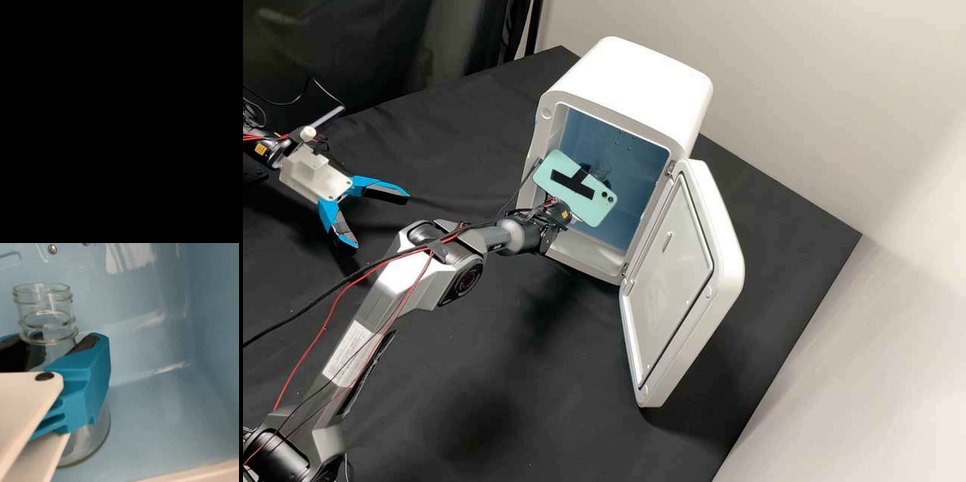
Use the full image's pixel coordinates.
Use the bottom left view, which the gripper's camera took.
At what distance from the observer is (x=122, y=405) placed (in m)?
0.22

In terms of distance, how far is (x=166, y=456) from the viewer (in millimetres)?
170

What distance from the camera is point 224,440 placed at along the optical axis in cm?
16.4

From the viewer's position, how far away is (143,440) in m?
0.18

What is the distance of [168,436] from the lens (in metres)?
0.18

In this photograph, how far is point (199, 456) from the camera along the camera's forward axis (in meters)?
0.16

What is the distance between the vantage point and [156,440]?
0.596ft

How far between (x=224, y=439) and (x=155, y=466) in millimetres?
58

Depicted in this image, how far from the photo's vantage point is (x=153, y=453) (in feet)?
0.57

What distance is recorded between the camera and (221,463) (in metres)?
0.15

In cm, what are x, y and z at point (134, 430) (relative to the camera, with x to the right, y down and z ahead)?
(1.4, 6.1, 19.5)

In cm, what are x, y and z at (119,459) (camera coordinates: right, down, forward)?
(0.0, 8.0, 18.0)

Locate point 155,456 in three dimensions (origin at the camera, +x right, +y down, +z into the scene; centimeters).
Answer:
(2.9, 7.5, 17.3)
